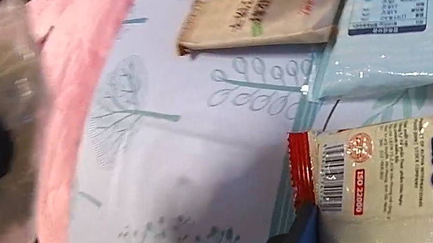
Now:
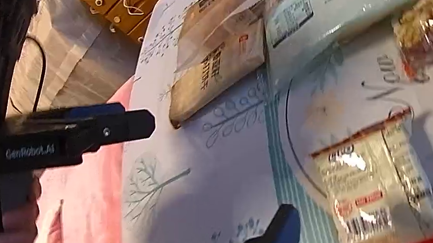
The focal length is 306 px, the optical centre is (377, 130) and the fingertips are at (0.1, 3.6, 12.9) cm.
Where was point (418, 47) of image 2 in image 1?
out of view
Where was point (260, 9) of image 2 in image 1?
out of view
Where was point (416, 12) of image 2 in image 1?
out of view
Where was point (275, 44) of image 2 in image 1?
[353, 31]
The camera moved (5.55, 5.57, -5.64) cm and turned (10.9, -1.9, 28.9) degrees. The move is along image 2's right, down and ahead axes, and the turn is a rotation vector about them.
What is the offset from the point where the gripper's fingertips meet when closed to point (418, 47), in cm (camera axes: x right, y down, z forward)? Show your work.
In image 1: out of view, so can't triangulate
Depth ≈ 19.1 cm
Right of the camera ≈ 2.6 cm
Down from the camera ≈ -5.4 cm
From the fingertips = (right, down, depth) − fingertips = (2.6, -5.4, 19.1) − (0.1, 3.6, 12.9) = (2.5, -9.0, 6.2) cm
Between the fingers? no
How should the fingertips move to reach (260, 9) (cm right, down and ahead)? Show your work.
In image 1: out of view, so can't triangulate
Depth ≈ 23.8 cm
Right of the camera ≈ -10.2 cm
Down from the camera ≈ -10.6 cm
From the fingertips = (right, down, depth) − fingertips = (-10.2, -10.6, 23.8) − (0.1, 3.6, 12.9) = (-10.3, -14.2, 10.9) cm
Between the fingers? no
